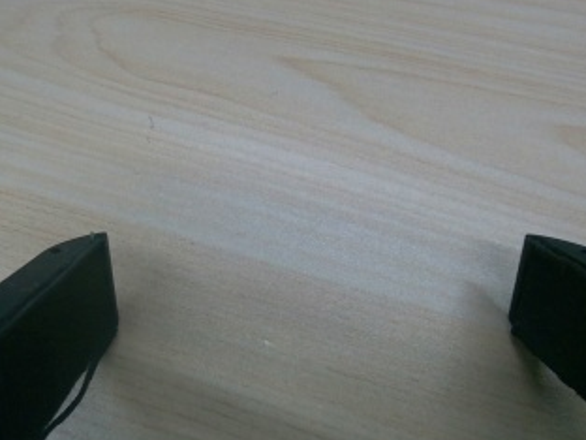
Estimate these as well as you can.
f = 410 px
how far apart pixel (416, 252) and pixel (126, 245)
(Unit: cm)
Answer: 7.3 centimeters
Estimate the distance between the camera and pixel (126, 245). (Unit: cm)
Answer: 10.2 centimeters
depth of pixel (301, 286)
(Unit: cm)
Answer: 10.0 centimeters
Along the viewing direction, how far away is pixel (316, 239) (cm)?
Answer: 10.5 centimeters
Along the viewing direction, how far away is pixel (416, 252) (cm)?
Answer: 10.5 centimeters
What's the distance from my viewpoint to pixel (188, 373) (cm)?
Answer: 9.0 centimeters
